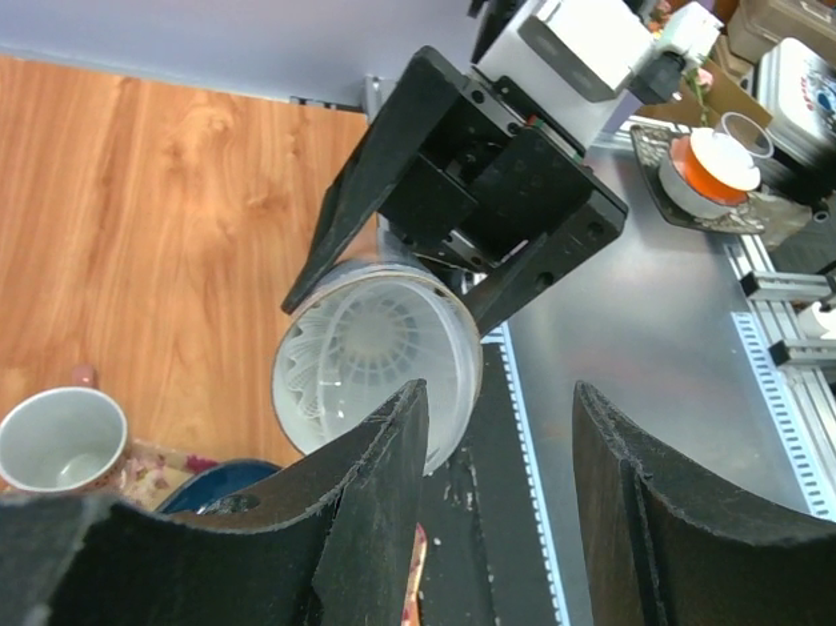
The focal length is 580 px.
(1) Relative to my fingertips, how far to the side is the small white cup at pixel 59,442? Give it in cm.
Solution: Left by 30.6 centimeters
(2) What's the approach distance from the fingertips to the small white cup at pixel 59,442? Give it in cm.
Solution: 10.3 centimeters
